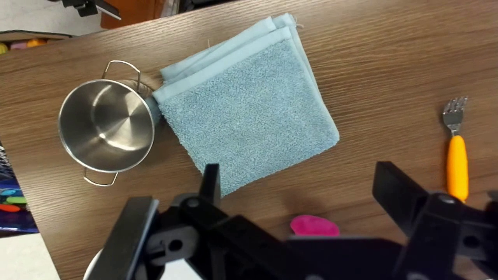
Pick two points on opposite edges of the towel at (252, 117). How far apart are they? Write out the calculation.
True size ≈ 17.1 cm
Edges: (217, 44), (278, 171)
Size in pixels = √((278 − 217)² + (171 − 44)²) = 141 px
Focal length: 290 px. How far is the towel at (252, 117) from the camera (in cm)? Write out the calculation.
Depth = focal length × true size ÷ size in pixels = 290 × 17.1 ÷ 141 = 35.2 cm
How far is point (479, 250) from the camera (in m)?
0.11
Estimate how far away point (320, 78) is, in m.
0.35
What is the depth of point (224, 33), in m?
0.34
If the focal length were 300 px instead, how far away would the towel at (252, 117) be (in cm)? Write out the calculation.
Depth = focal length × true size ÷ size in pixels = 300 × 17.1 ÷ 141 = 36.4 cm
